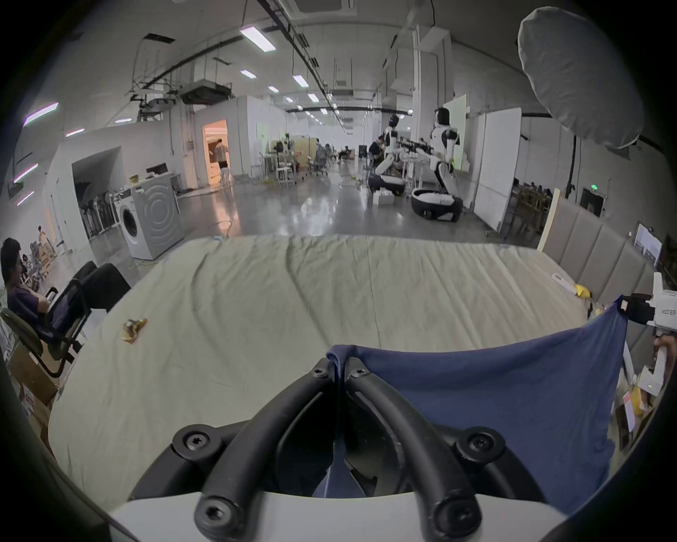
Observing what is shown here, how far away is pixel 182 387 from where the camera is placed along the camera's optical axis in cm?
27.3

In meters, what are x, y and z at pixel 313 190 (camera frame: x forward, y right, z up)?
(4.067, -0.538, 1.758)

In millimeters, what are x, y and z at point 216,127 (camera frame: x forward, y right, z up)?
(4714, -4061, 4780)

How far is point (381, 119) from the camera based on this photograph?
16.796ft

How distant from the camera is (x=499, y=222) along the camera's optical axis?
2.086 metres

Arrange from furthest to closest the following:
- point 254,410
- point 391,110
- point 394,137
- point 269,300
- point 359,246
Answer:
point 391,110 > point 394,137 > point 359,246 > point 269,300 > point 254,410

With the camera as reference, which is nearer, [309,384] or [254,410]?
[309,384]

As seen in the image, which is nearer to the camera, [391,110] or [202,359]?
[202,359]

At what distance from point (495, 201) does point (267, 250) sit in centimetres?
299.8

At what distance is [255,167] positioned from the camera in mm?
5532

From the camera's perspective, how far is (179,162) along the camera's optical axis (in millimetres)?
4549

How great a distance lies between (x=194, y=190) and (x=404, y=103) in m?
7.583

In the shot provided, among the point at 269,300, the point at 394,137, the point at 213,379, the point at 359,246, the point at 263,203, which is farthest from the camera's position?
the point at 263,203

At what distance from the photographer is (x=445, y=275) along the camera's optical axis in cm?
59.6

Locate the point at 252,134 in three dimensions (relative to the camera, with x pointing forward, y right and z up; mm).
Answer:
(5021, -2726, 4362)

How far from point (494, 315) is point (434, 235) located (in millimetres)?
1878

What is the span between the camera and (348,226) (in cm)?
235.3

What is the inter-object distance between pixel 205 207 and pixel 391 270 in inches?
174.83

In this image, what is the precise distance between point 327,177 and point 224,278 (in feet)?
17.863

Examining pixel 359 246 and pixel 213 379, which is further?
pixel 359 246

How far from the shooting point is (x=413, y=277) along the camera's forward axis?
1.929 feet

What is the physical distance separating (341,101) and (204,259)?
7.391 meters

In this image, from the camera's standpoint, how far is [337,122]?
5.443 m
